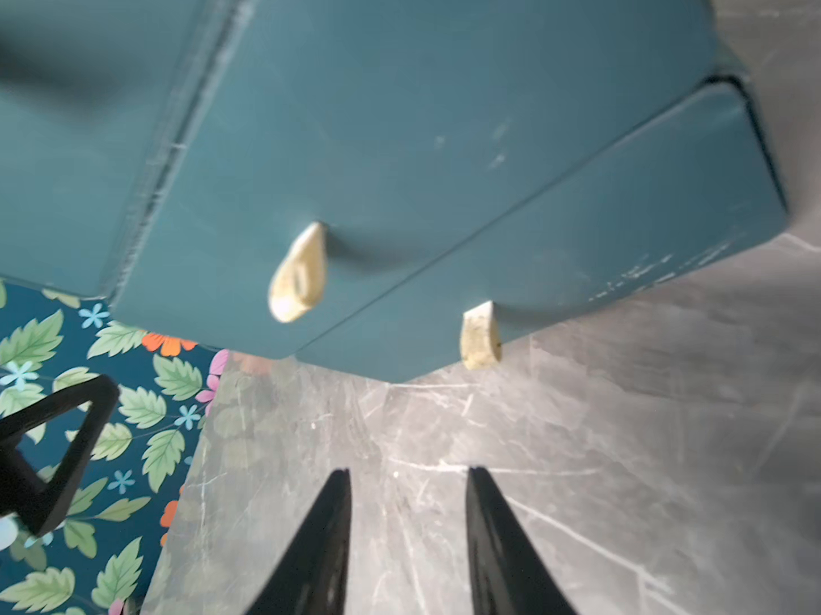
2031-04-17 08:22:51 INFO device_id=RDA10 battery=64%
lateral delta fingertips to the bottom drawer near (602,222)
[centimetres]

5.9 cm to the right

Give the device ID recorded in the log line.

RDA10

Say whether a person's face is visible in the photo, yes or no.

No, there isn't one.

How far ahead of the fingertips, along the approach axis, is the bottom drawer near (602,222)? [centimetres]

3.9 cm

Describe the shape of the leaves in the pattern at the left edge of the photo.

The leaves are pointed ovals with jagged edges.

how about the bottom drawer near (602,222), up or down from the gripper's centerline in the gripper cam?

Up

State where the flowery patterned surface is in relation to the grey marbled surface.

The flowery patterned surface is next to the grey marbled surface, to its left in the photo.

